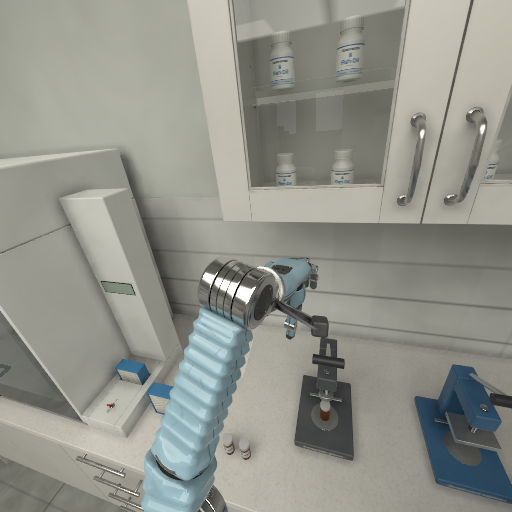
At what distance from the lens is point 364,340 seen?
1.033 meters

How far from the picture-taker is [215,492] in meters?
0.304

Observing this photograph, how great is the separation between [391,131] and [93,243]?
0.806m

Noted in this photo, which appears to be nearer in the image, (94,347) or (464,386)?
(464,386)

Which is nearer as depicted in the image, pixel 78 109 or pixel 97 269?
pixel 97 269

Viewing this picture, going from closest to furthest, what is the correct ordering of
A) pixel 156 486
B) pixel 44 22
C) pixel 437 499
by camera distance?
pixel 156 486 → pixel 437 499 → pixel 44 22

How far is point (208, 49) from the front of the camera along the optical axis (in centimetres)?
42.4

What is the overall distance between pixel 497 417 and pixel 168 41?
4.172 feet

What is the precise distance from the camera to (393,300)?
916 mm

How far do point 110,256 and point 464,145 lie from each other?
0.868m

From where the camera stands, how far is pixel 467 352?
0.934 metres

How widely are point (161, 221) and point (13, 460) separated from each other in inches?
67.37

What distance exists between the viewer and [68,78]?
2.816ft

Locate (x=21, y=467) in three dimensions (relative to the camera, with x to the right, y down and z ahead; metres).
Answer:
(-1.458, 1.315, 1.553)

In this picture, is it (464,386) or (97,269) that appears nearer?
(464,386)

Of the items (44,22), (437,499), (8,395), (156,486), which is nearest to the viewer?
(156,486)

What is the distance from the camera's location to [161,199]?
3.237 feet

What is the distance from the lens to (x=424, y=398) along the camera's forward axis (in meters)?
0.778

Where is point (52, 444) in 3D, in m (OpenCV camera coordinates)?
(-0.822, 0.761, 1.008)

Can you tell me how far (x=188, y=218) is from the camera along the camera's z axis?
994 mm

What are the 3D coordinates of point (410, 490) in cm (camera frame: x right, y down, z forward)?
(38.2, 58.0, 61.8)

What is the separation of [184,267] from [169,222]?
0.710 ft

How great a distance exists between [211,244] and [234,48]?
693 millimetres
